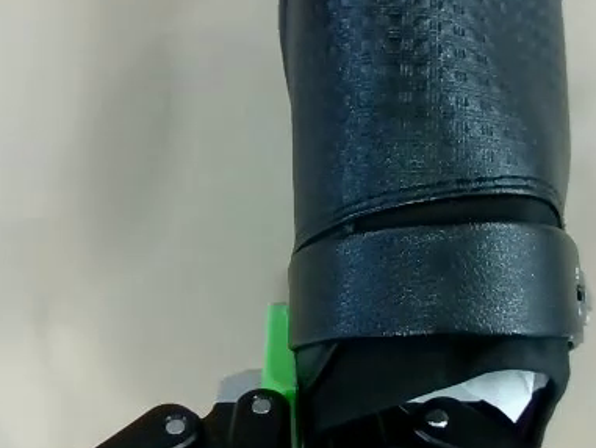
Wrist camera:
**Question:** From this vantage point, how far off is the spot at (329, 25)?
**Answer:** It's about 11.0 centimetres away.

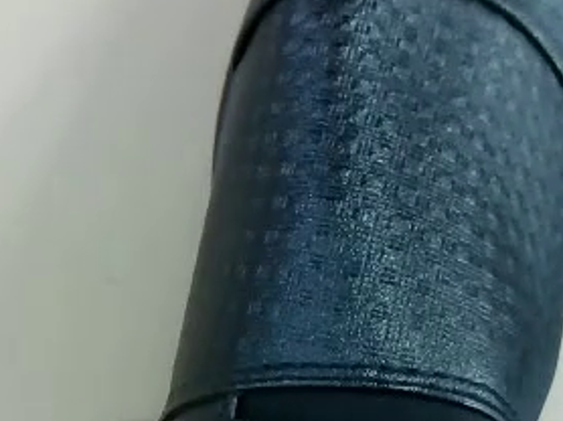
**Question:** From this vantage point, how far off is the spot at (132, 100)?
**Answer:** It's about 17.2 centimetres away.

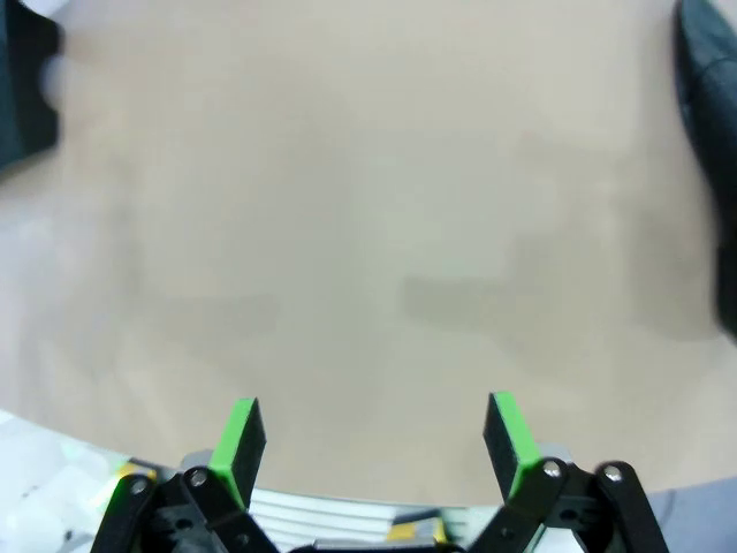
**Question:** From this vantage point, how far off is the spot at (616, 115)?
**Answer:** It's about 24.7 centimetres away.

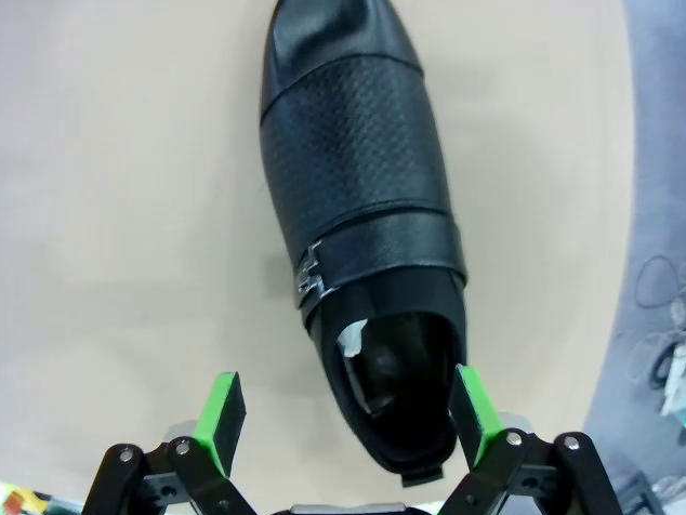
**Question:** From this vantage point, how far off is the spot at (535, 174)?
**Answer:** It's about 22.8 centimetres away.

